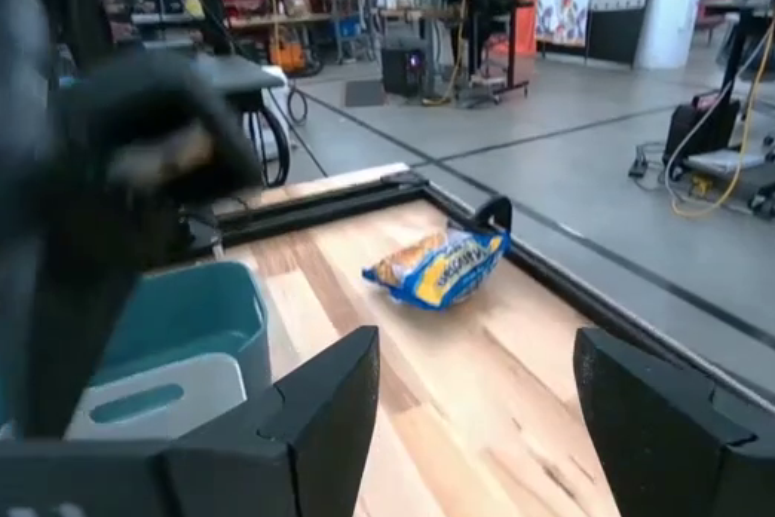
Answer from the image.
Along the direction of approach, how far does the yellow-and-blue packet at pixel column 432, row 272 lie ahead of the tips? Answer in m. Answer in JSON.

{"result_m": 0.362}

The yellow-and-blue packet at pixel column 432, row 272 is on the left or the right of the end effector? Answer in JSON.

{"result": "left"}

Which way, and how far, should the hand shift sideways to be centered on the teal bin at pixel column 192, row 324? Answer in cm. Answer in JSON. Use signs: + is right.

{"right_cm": -25.3}

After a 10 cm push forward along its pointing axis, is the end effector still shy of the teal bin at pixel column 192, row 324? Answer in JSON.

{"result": true}

